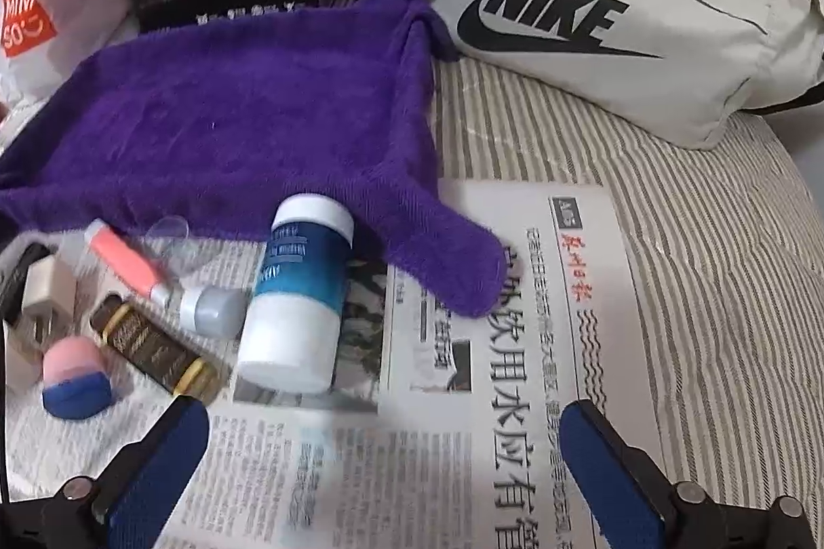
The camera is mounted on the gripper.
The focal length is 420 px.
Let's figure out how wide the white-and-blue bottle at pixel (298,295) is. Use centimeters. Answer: 3.5 centimeters.
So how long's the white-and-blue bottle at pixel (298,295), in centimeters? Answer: 8.1 centimeters.
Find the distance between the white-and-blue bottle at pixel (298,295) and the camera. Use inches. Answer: 5.8 inches.
